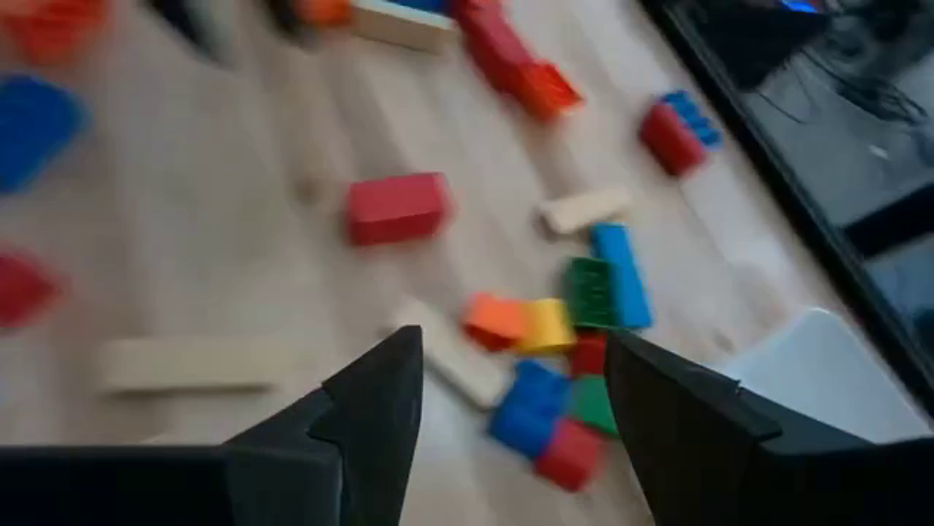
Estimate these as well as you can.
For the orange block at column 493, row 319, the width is 1.4 in.
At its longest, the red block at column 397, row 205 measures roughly 2.5 in.
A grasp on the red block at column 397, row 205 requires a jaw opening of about 1.6 in.
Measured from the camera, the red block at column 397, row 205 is 11.2 in away.
